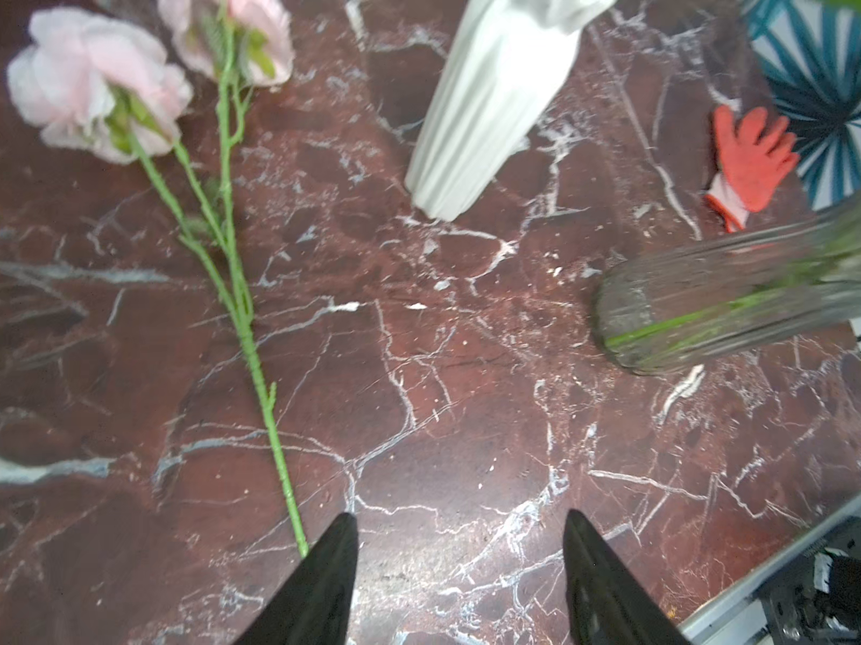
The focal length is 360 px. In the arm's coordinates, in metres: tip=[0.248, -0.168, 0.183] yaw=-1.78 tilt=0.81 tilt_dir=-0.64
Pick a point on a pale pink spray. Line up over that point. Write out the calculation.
Pale pink spray: pixel (94, 79)
Going straight down, the gripper lands at: (359, 459)
Offset right in the image ~ -0.155 m
Offset up in the image ~ 0.188 m
Image right, in the arm's axes = (cos(yaw), sin(yaw)) = (cos(-1.78), sin(-1.78)) = (-0.208, -0.978)
Image up, in the arm's axes = (-sin(yaw), cos(yaw)) = (0.978, -0.208)
Move = offset right * image right + offset up * image up = -0.155 * (-0.208, -0.978) + 0.188 * (0.978, -0.208) = (0.216, 0.112) m
New position = tip + move = (0.248, -0.168) + (0.216, 0.112) = (0.464, -0.056) m
Distance to move = sqrt(0.216**2 + 0.112**2) = 0.243 m
Already lined up (within 0.02 m)? 0.243 >= 0.02, so no
